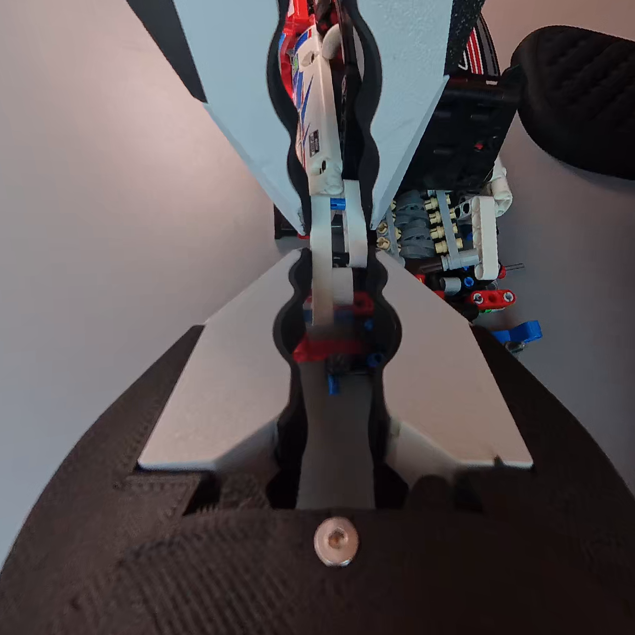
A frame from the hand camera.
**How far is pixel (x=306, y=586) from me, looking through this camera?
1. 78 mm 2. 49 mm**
2. 49 mm

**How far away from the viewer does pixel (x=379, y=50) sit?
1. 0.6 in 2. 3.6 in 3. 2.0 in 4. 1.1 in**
2. 3.6 in

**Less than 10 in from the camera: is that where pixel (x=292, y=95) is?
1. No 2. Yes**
2. Yes

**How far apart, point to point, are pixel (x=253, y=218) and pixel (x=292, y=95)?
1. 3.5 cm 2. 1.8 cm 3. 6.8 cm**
3. 6.8 cm

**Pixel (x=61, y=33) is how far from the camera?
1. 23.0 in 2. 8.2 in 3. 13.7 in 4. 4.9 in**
2. 8.2 in

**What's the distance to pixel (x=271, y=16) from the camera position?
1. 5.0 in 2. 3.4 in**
2. 3.4 in

